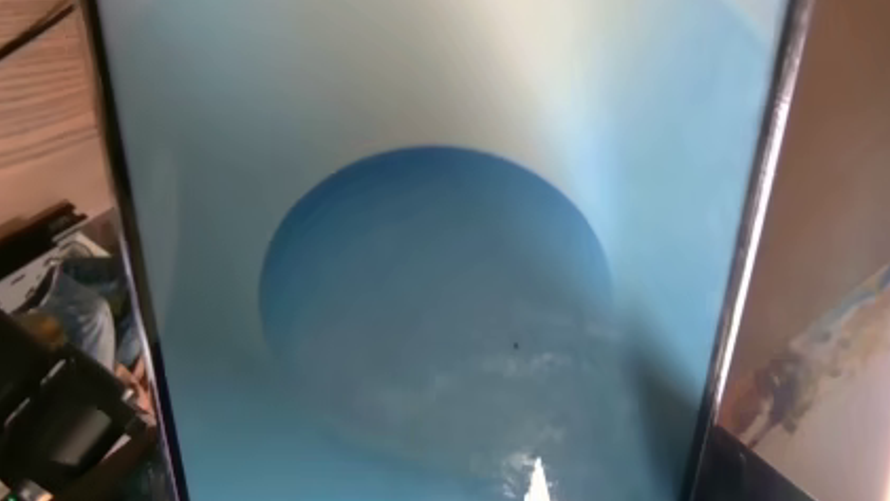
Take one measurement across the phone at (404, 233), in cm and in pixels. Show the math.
Real size ≈ 6.9 cm
Edges: (123, 233), (755, 233)
Size in the image = 755 - 123 = 632 px
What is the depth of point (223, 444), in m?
0.084
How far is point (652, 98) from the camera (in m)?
0.069
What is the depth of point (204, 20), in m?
0.067
